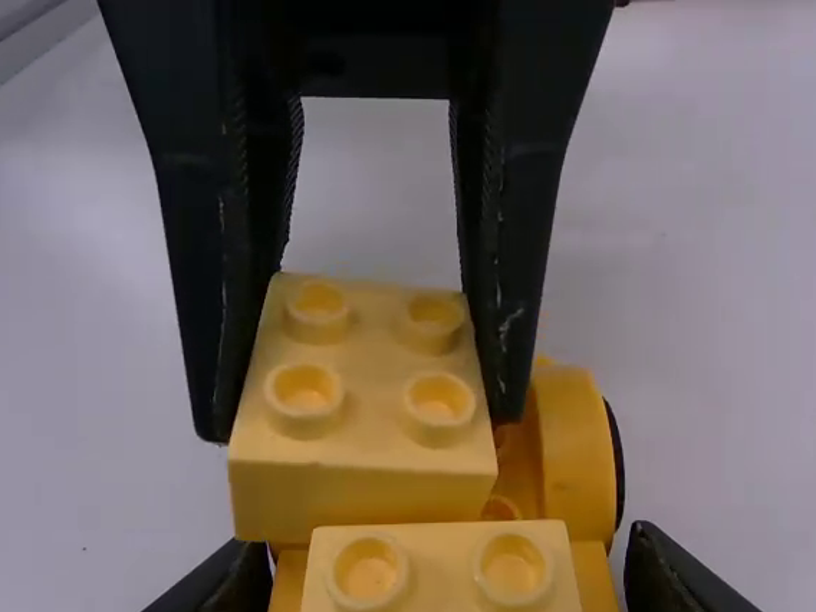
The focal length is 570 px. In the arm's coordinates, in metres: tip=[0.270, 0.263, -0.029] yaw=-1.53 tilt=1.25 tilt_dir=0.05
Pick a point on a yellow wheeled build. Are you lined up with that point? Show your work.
Yellow wheeled build: pixel (578, 447)
Where the gripper would land if it went straight down: (451, 558)
Gap right in the picture: about 0.020 m
Gap up in the picture: about 0.009 m
Picture right, in the arm's axes = (cos(yaw), sin(yaw)) = (cos(-1.53), sin(-1.53)) = (0.041, -0.999)
Picture up, in the arm's axes = (-sin(yaw), cos(yaw)) = (0.999, 0.041)
Move = gap right * picture right + gap up * picture up = 0.020 * (0.041, -0.999) + 0.009 * (0.999, 0.041) = (0.010, -0.020) m
Target = tip + move = (0.270, 0.263) + (0.010, -0.020) = (0.280, 0.243) m
Length of the move = sqrt(0.010^2 + (-0.020)^2) = 0.022 m
Lined up (within 0.02 m)? 0.022 >= 0.02, so no
